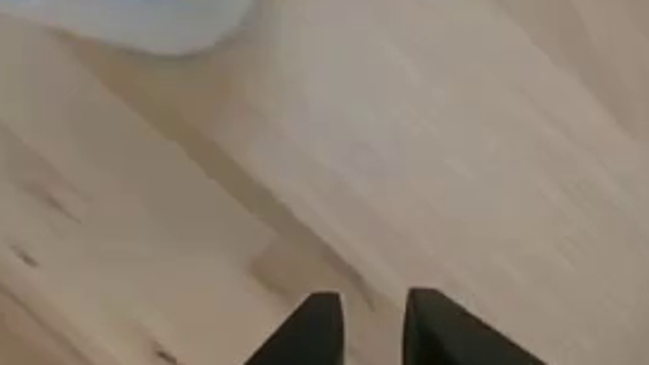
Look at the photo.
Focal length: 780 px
how about the point at 631,77, is it farther than 24 inches from the camera
(Y/N)
Answer: N
how about the point at 132,227, is it farther than 20 inches from the camera
(Y/N)
Answer: N
how about the point at 41,58, is it farther than 5.8 inches from the camera
(Y/N)
Answer: Y
how about the point at 564,32, is it farther than 21 inches from the camera
(Y/N)
Answer: N
